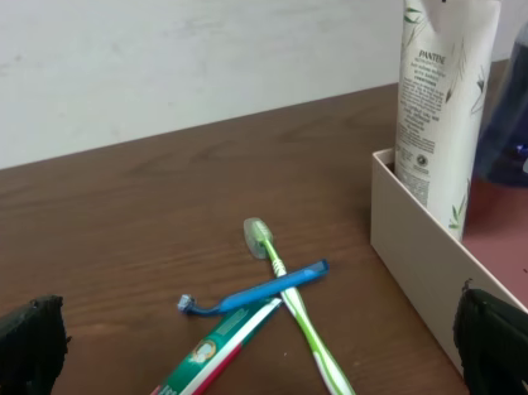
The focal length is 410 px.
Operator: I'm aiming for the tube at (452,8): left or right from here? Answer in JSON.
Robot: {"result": "right"}
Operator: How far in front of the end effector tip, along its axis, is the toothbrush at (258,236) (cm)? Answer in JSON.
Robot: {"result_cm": 23.1}
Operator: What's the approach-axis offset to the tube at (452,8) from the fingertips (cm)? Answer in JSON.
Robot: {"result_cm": 16.8}
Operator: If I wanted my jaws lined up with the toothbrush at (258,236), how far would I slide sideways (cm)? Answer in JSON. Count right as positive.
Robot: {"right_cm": 0.5}
